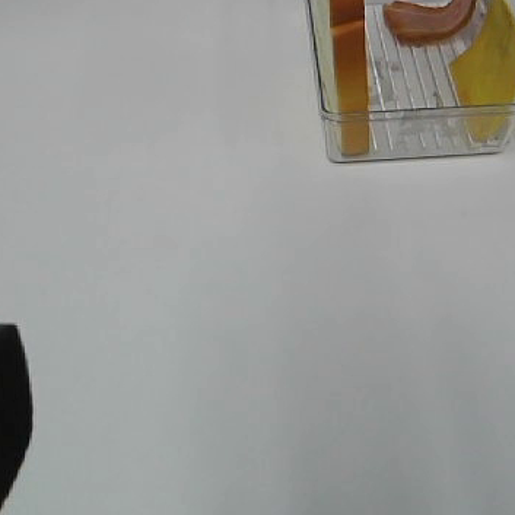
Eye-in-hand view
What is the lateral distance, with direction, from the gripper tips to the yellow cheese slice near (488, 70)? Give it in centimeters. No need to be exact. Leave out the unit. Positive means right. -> +13
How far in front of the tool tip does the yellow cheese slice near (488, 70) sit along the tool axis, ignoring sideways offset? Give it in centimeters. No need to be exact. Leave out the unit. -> 39
